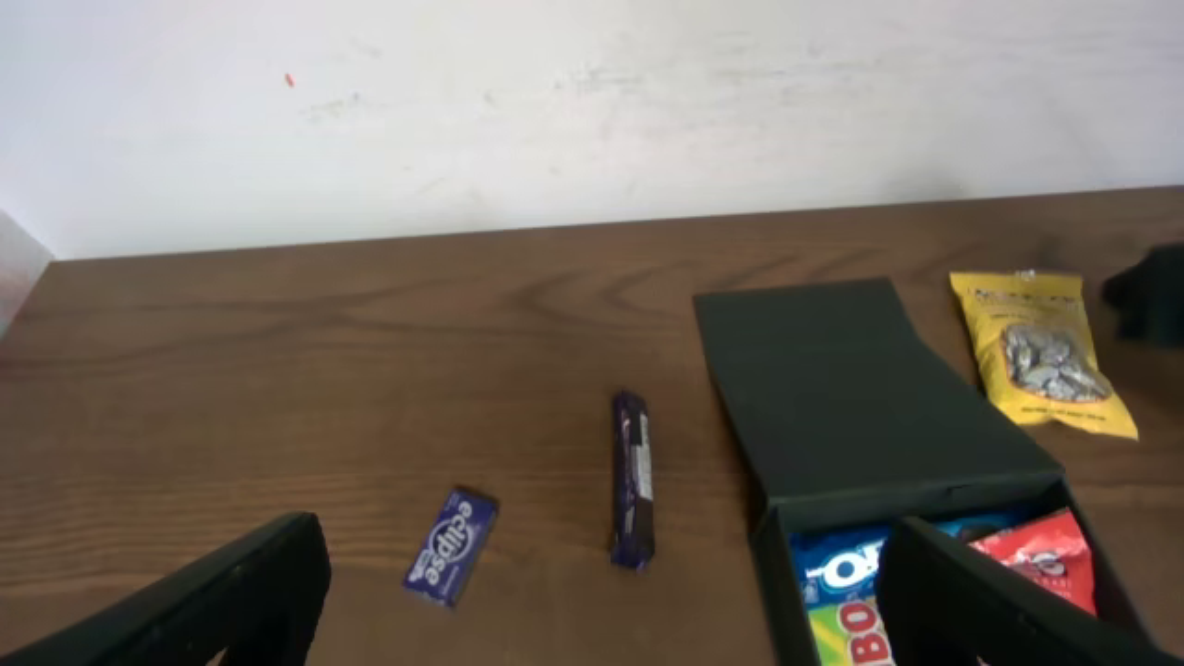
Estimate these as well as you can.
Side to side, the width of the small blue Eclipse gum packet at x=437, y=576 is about 4 centimeters.
